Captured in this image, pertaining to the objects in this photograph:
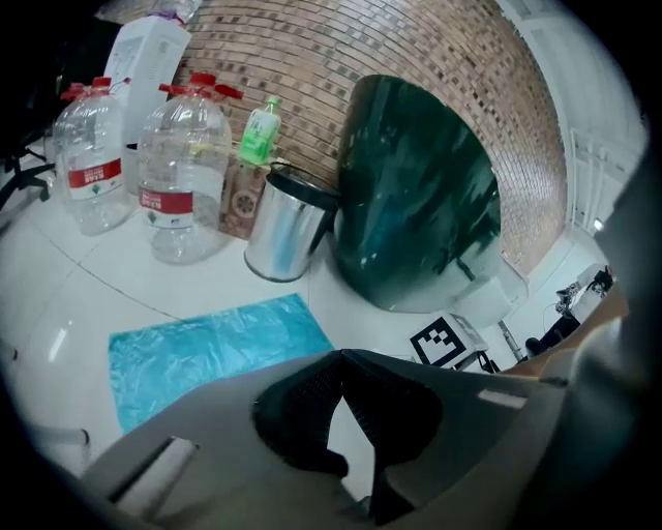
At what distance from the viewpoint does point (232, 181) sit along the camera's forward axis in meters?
0.423

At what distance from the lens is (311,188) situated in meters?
0.335

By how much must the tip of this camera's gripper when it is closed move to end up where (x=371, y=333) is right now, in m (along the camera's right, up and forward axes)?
(0.131, -0.197, 0.448)

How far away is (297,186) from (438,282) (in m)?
0.608

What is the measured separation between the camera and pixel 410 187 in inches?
13.41

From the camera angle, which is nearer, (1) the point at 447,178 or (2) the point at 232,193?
(1) the point at 447,178

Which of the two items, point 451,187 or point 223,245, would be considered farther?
point 223,245

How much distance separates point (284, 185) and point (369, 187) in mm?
224

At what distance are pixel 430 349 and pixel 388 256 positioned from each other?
38.0 centimetres

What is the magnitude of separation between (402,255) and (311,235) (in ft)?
0.971

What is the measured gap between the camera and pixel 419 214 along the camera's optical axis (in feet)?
1.243

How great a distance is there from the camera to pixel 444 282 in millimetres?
570

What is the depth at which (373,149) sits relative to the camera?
1.081ft

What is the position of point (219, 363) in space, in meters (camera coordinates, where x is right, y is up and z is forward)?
(-0.248, -0.207, 0.261)

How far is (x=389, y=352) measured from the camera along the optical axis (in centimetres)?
53.0

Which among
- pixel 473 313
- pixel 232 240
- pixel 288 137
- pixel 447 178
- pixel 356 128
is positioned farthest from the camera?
pixel 473 313

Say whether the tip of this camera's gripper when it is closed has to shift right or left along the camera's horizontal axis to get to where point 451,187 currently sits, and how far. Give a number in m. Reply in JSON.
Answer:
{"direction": "right", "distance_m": 0.273}

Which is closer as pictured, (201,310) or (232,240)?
(201,310)

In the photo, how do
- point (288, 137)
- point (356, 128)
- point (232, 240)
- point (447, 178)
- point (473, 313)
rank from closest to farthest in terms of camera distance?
1. point (447, 178)
2. point (356, 128)
3. point (232, 240)
4. point (288, 137)
5. point (473, 313)

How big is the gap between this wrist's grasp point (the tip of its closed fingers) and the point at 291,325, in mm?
359

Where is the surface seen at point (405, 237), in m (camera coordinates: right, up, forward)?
(0.212, 0.090, 0.439)

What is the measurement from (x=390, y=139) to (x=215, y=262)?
0.601 m

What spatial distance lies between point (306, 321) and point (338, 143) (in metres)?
0.857

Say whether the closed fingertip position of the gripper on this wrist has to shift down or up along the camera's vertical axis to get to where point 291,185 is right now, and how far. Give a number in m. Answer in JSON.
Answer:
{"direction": "up", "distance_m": 0.241}

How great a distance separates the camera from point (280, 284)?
51.7cm

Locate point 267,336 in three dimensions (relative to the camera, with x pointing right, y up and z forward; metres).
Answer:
(-0.174, -0.178, 0.365)

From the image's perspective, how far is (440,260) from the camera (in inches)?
18.78
